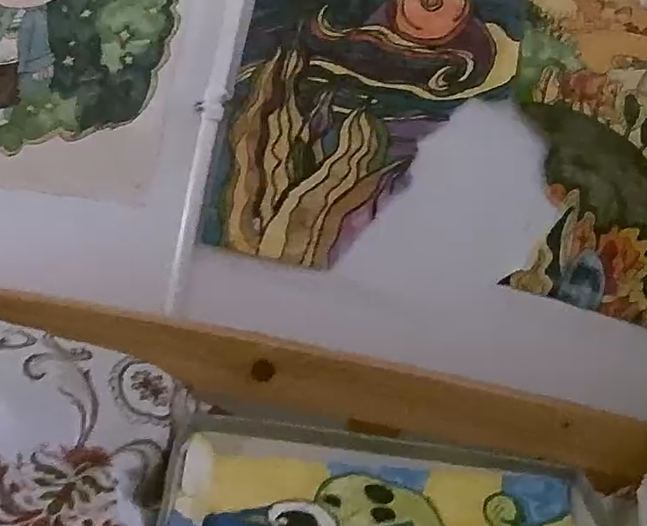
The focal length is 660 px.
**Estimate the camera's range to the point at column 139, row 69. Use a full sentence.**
The estimated depth of the point at column 139, row 69 from the camera is 22.4 inches.

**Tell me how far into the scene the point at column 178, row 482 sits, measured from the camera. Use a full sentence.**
The point at column 178, row 482 sits 16.6 inches from the camera.

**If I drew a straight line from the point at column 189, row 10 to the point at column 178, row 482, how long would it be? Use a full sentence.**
In the real scene, the point at column 189, row 10 and the point at column 178, row 482 are separated by 16.4 inches, point to point.

